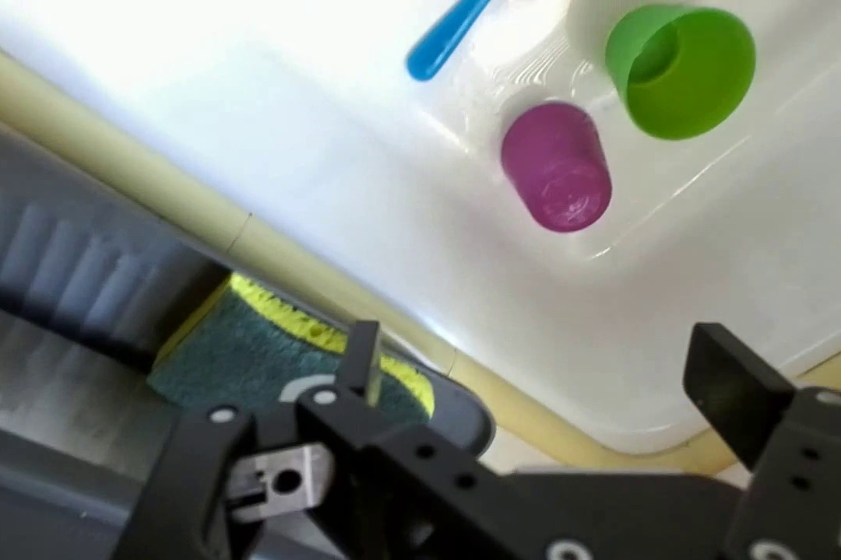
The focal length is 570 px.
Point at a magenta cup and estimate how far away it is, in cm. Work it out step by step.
Position in the image: (556, 166)
Edges: (512, 183), (602, 153)
Apparent size = √((602 - 512)² + (183 - 153)²) = 95 px
Actual size ≈ 6.5 cm
Distance = focal length · actual size / apparent size = 570 · 6.5 / 95 = 39.0 cm
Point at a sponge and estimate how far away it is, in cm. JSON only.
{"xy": [263, 350], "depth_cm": 25.0}
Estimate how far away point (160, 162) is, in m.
0.288
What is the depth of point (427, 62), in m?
0.409
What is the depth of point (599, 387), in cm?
41.9
